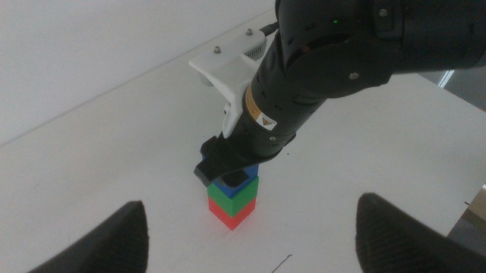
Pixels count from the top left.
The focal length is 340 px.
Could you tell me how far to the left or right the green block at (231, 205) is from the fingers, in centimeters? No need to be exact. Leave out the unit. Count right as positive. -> -2
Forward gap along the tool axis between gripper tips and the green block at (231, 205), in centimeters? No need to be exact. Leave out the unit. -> 28
